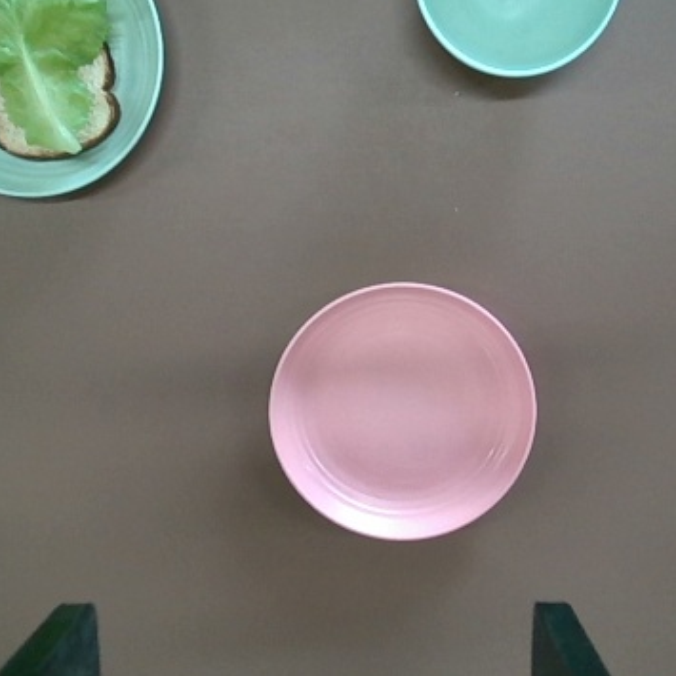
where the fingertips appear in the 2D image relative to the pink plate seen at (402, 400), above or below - below
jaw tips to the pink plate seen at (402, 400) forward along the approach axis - 0.404 m
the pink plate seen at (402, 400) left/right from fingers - right by 0.039 m
